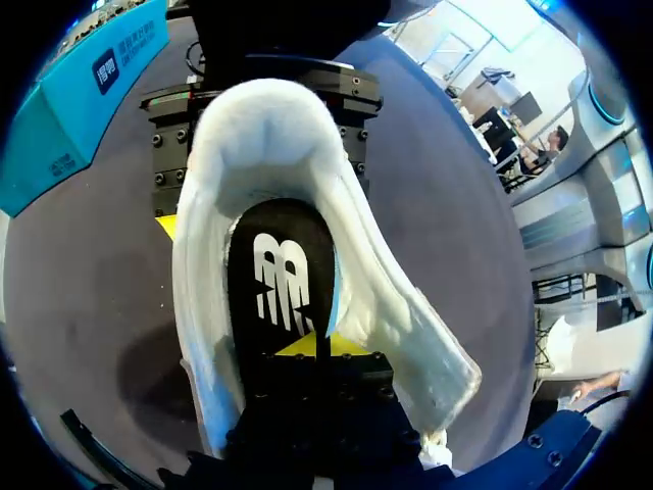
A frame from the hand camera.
[request] Taking 5 cm as the threshold, is the shoe at pixel 398,305 beyond it from the camera? Reply YES or NO.
[reply] YES
[request] The surface at 442,132 and the surface at 365,283: which is further from the camera?
[reply] the surface at 442,132
[request] Which has the lower depth value, the black insole at pixel 281,271 or the surface at 403,97?
[reply] the black insole at pixel 281,271
[request] Can you tell how far the surface at 207,173 is from the camera?
[reply] about 6 cm
